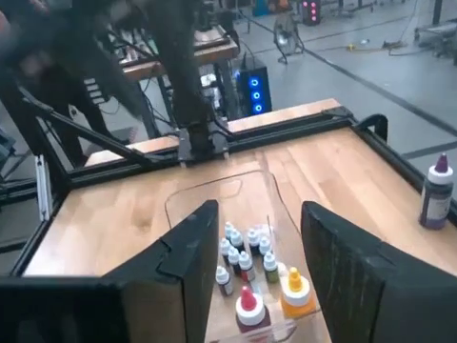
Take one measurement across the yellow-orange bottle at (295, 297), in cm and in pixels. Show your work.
Real size ≈ 4.1 cm
Edges: (288, 276), (302, 315)
Apparent size = √((302 - 288)² + (315 - 276)²) = 41 px
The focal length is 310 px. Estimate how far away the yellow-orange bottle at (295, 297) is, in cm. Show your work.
Distance = focal length × real size / apparent size = 310 × 4.1 / 41 = 31.0 cm
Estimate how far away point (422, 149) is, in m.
2.120
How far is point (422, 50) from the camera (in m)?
3.874
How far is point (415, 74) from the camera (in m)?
3.252
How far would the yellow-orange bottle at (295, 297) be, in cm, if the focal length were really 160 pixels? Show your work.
Distance = focal length × real size / apparent size = 160 × 4.1 / 41 = 16.0 cm
